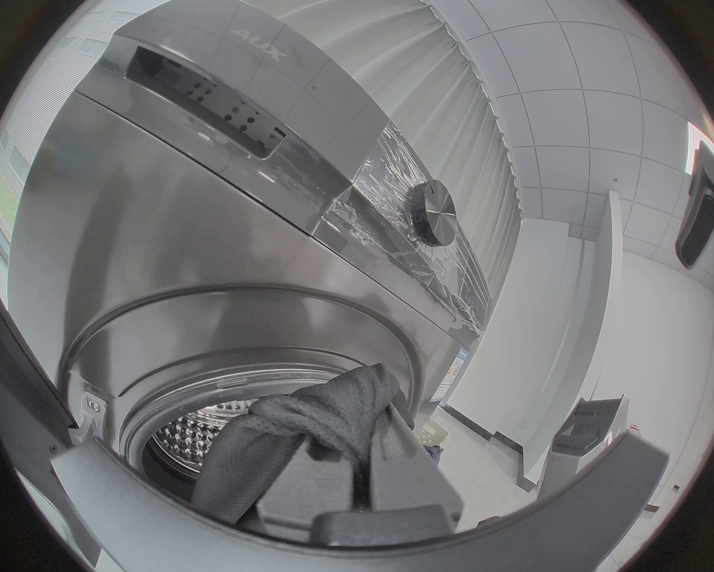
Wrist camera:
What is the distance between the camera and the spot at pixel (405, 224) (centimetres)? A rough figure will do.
14 cm
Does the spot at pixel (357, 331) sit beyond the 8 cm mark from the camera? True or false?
True
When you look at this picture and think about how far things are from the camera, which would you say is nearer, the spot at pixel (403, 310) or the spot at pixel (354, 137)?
The spot at pixel (354, 137)
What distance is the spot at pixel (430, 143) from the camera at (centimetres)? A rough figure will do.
84 cm
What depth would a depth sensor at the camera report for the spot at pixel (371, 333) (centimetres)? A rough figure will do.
18 cm
